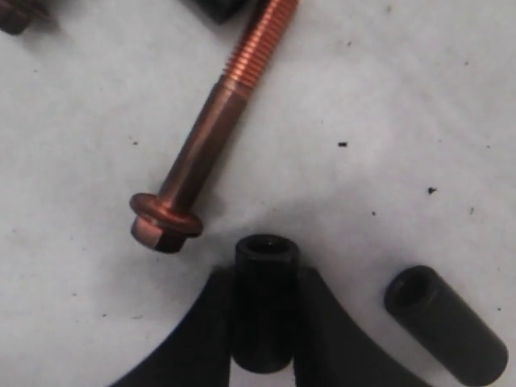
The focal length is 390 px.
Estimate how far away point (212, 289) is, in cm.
9.4
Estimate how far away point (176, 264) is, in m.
0.121
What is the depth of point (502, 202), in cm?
12.0
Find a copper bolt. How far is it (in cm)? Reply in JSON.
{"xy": [164, 225], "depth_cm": 10.1}
